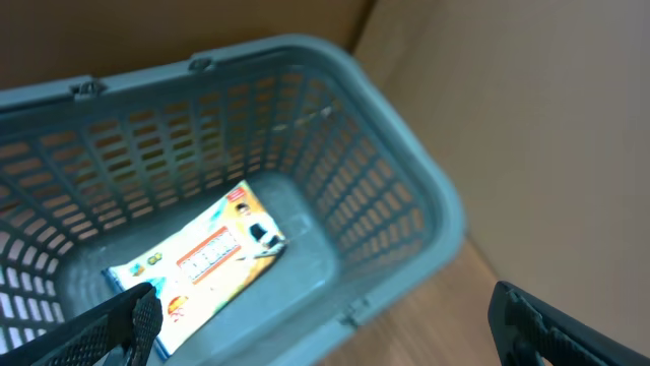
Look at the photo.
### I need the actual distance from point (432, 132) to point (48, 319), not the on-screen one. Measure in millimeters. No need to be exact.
666

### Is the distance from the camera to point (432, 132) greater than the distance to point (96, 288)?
yep

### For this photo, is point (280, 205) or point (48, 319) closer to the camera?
point (48, 319)

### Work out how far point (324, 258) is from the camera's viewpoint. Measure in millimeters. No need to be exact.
534

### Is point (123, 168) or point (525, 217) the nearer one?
point (123, 168)

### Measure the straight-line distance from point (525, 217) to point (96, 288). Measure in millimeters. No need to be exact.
670

